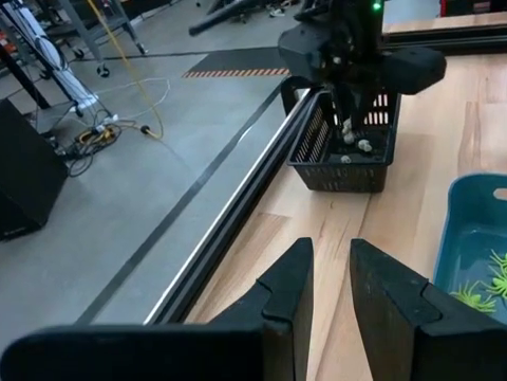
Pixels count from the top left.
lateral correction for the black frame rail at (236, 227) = left 3 inches
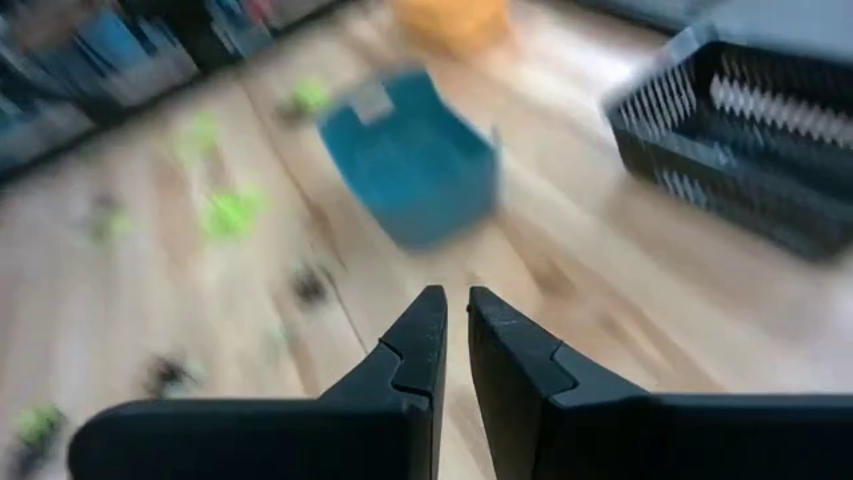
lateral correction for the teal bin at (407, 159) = left 1 inch
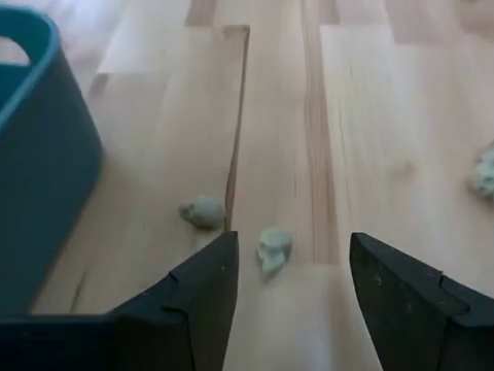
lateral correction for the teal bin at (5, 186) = left 3 inches
